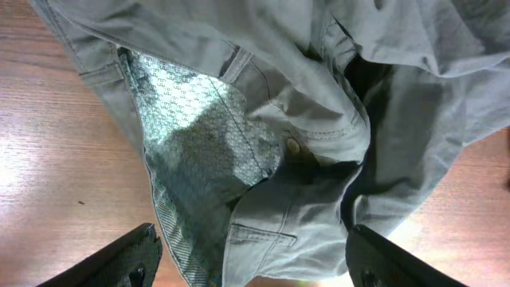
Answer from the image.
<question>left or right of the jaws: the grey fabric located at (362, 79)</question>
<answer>right</answer>
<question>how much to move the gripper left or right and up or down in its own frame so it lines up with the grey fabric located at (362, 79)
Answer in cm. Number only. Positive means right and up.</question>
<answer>8.8, 3.1</answer>
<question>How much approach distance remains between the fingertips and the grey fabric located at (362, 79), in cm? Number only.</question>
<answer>14.2</answer>
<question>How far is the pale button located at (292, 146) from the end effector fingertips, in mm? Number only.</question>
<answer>137</answer>
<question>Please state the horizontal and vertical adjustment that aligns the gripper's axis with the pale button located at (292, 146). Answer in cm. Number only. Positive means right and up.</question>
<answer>3.4, -2.5</answer>
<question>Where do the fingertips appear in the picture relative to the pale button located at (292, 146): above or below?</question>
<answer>below</answer>
